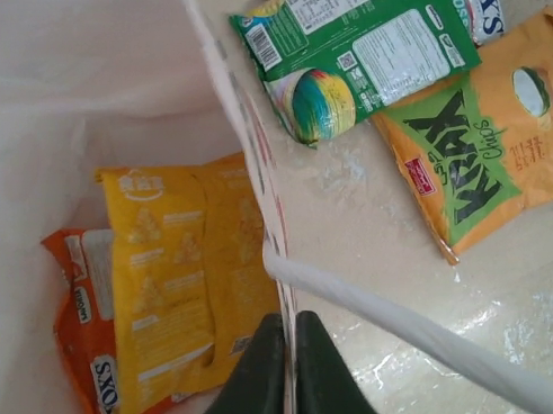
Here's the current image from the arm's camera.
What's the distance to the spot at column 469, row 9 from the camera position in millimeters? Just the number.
351
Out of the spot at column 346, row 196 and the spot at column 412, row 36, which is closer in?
spot at column 412, row 36
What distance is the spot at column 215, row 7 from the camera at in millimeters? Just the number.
359
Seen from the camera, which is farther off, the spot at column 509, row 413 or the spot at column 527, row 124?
spot at column 509, row 413
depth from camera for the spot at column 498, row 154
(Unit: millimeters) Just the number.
356
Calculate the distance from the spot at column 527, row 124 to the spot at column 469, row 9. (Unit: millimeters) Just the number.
107
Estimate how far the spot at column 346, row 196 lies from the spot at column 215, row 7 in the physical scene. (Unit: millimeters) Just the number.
194
